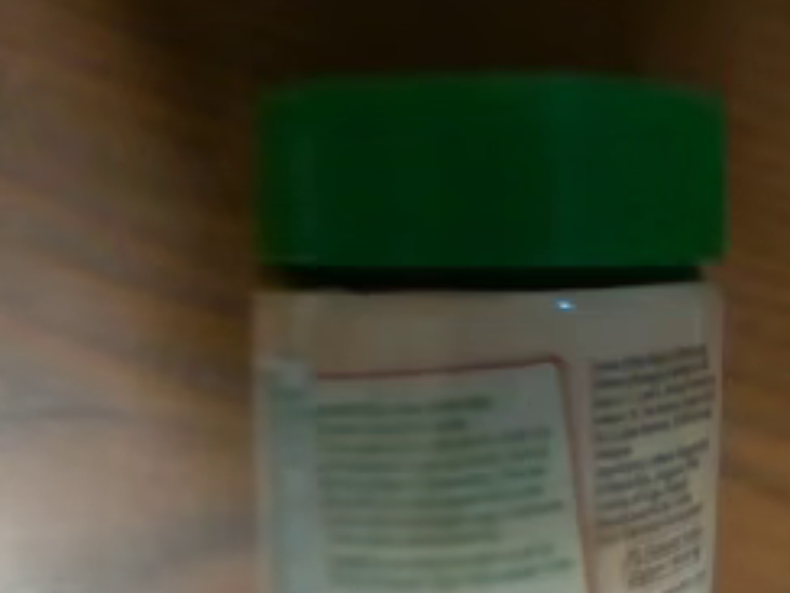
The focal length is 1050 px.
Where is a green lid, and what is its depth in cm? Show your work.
Location: (506, 170)
Edges: (492, 76), (492, 267)
Apparent size = 267 - 76 = 191 px
True size: about 2.1 cm
Distance from the camera = focal length * true size / apparent size = 1050 * 2.1 / 191 = 11.5 cm
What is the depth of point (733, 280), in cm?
20.5
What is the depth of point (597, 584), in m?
0.127
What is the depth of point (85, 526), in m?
0.175
